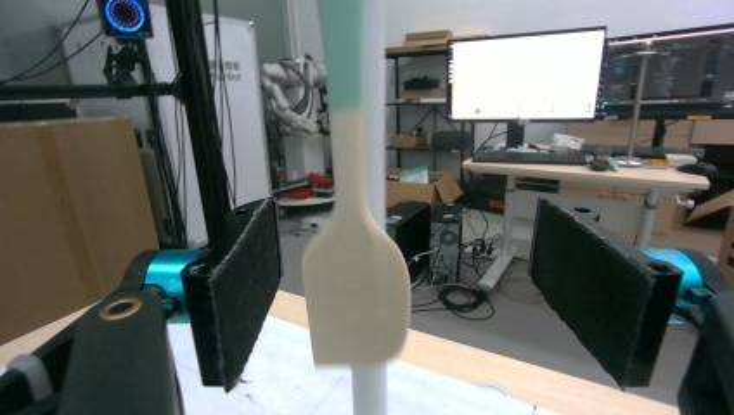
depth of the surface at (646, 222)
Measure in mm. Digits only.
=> 1567
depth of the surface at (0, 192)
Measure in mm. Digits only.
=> 1395
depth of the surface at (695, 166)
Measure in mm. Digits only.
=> 1236
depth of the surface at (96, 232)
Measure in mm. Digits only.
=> 1665
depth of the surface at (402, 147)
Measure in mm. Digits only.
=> 3161
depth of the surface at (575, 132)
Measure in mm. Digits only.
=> 2190
